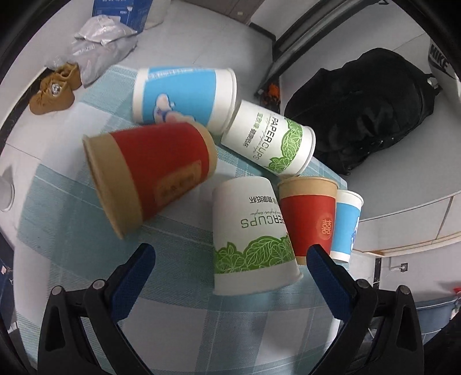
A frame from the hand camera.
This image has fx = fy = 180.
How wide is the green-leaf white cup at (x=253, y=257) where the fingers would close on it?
52 mm.
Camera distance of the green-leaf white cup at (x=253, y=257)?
104 mm.
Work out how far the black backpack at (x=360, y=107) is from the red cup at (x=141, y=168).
401 mm.
